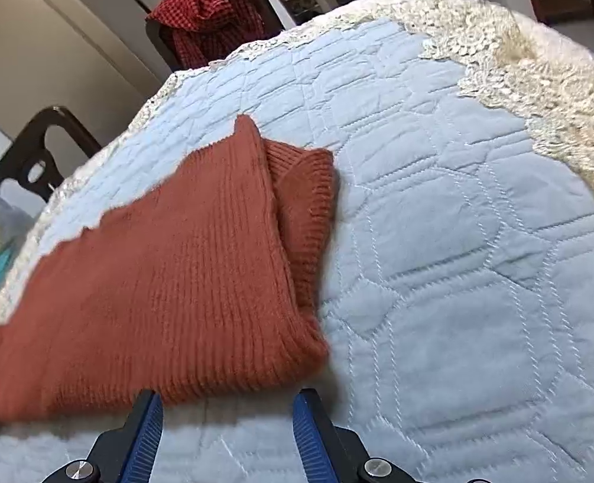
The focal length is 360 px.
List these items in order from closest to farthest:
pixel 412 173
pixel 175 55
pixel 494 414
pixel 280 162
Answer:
pixel 494 414 → pixel 412 173 → pixel 280 162 → pixel 175 55

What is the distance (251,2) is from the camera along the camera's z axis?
82.5 cm

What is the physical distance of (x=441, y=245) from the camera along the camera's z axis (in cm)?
13.4

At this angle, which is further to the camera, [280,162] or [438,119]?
[280,162]

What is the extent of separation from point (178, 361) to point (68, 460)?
0.103 m

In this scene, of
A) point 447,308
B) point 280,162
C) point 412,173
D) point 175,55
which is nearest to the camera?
point 447,308

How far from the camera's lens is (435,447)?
0.289 feet

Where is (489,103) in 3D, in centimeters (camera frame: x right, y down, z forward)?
(10.7, -7.8, 16.9)

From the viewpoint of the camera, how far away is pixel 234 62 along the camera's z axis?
451 mm

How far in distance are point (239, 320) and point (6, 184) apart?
1.025 metres

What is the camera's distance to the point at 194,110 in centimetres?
40.1

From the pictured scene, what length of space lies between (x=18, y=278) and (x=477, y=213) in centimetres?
54.9

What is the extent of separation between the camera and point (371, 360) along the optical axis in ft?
0.384

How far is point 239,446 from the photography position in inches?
4.52

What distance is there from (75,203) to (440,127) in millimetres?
482

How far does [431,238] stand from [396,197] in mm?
30

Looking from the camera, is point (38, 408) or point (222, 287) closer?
point (222, 287)

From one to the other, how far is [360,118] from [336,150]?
0.103 feet

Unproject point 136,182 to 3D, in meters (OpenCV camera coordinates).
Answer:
(-0.163, -0.067, 0.351)

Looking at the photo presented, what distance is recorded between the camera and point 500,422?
0.084m

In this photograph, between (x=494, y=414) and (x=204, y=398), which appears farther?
(x=204, y=398)

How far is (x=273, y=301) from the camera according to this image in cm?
12.9

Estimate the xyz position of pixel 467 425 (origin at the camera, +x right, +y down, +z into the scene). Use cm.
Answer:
(5.2, 4.9, 8.8)
